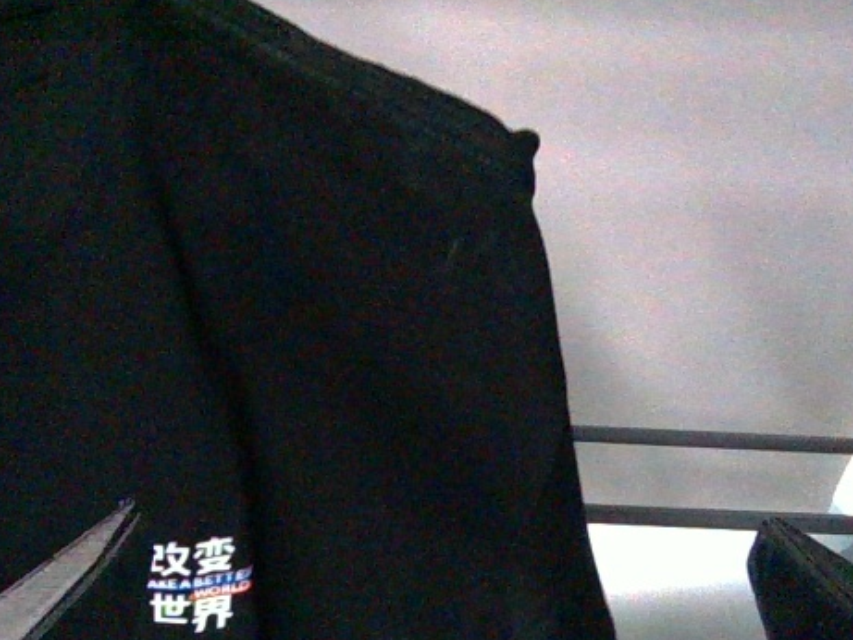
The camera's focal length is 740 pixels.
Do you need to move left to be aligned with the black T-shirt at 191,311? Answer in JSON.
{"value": true}

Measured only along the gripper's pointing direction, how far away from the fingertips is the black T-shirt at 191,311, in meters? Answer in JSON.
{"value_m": 0.135}

